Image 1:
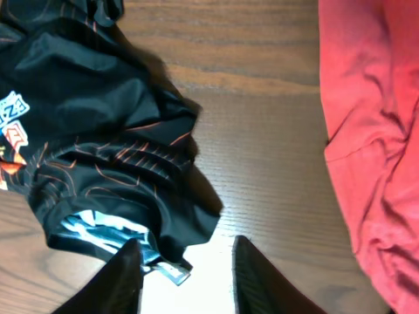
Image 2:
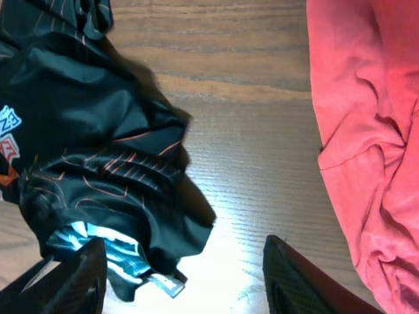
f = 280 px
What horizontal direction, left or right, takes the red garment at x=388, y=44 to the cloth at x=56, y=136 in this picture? Left.
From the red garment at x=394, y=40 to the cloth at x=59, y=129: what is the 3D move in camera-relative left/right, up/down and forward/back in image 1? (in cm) 28.5 cm to the left; 7.1 cm down; 2.6 cm forward.
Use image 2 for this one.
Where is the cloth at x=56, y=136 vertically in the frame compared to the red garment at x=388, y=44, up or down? Down.
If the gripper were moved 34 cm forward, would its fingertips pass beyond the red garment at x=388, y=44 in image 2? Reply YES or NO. YES.
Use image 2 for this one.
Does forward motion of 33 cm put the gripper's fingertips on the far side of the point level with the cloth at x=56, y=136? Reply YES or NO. YES.
